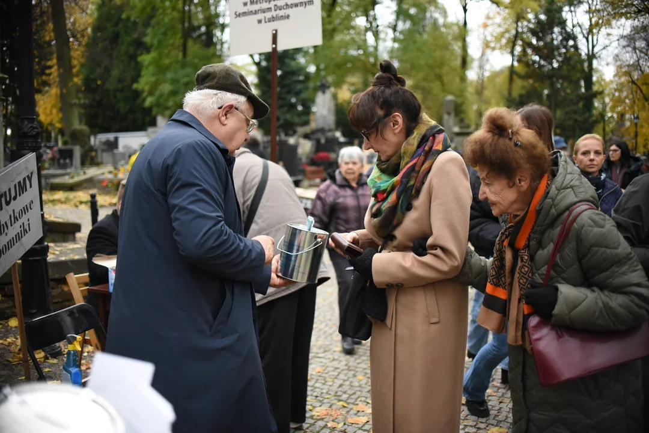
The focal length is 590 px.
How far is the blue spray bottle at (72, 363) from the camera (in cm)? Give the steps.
Opposite edges: (74, 334), (72, 384)
Physical size ≈ 26.7 cm
Size in pixels = √((74 − 72)² + (384 − 334)²) = 50 px
Depth = focal length × physical size ÷ size in pixels = 590 × 26.7 ÷ 50 = 315.1 cm
